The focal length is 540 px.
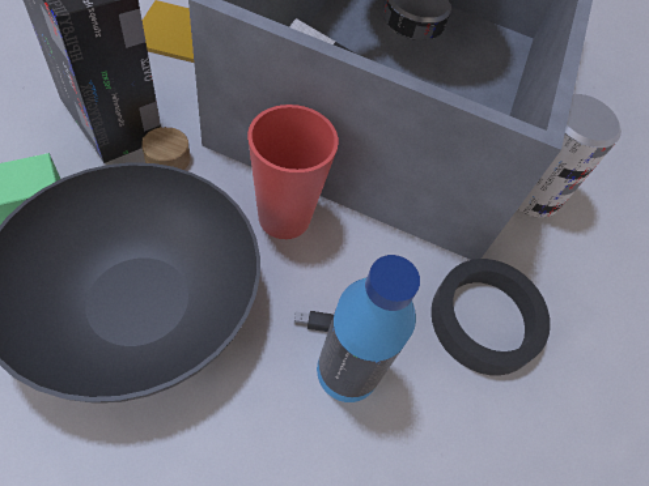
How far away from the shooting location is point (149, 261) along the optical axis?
0.476 metres

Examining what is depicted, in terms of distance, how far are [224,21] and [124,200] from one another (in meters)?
0.174

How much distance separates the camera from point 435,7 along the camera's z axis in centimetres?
66.7

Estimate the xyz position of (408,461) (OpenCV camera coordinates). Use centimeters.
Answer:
(6.5, 16.8, 42.1)

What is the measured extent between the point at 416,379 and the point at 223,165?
0.909ft

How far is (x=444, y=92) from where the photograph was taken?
39.2 centimetres

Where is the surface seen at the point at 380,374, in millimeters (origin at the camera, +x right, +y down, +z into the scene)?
(40, 93, 386)

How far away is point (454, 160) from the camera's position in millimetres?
427

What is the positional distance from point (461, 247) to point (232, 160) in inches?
9.59

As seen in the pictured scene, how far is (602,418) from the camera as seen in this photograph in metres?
0.456

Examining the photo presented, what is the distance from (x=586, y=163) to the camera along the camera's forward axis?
1.570 ft

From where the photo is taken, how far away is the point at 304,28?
475 millimetres

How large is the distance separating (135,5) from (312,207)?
210 mm

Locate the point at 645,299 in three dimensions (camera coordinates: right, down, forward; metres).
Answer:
(0.320, 0.057, 0.524)

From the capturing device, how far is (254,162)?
42.3cm

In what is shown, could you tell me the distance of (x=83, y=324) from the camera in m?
0.441
